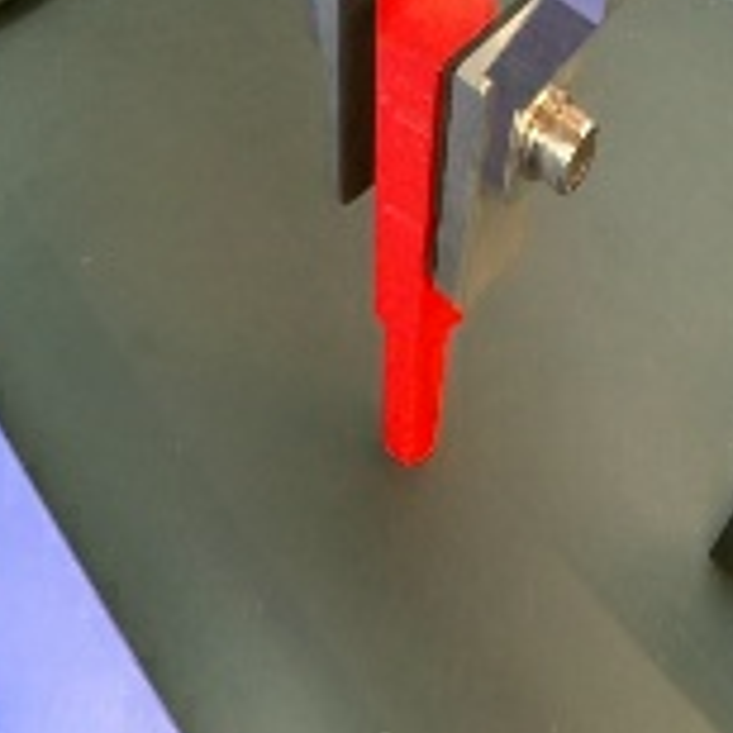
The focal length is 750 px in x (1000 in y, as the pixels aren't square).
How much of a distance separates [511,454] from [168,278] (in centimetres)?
10.9

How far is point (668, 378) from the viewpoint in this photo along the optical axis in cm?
21.3

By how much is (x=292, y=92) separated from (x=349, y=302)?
7.4 cm

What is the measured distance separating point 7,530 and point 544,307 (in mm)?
153

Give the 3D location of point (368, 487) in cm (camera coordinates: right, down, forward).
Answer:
(0.1, 2.4, 19.7)

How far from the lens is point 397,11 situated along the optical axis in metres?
0.136

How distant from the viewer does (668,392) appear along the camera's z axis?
211 millimetres

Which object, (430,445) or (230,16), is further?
(230,16)

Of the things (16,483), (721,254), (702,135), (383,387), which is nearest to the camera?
(16,483)

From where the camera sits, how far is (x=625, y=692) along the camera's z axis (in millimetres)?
174

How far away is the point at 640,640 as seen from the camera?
179mm

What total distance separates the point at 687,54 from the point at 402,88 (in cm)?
19.1

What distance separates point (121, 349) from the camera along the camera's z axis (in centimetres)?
21.5

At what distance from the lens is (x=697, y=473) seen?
19.9 cm

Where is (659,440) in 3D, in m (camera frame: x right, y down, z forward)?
(0.081, 0.015, 0.204)

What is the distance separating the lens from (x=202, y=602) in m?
0.183

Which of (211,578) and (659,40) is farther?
(659,40)

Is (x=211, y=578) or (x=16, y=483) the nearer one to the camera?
(x=16, y=483)

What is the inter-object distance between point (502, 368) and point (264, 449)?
2.74 inches

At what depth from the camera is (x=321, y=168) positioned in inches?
9.80

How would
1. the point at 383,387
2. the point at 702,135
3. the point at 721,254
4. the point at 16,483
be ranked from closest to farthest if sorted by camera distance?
the point at 16,483 → the point at 383,387 → the point at 721,254 → the point at 702,135

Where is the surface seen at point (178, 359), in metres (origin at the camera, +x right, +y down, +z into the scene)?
(-0.054, -0.002, 0.214)

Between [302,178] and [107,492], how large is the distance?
0.099 m
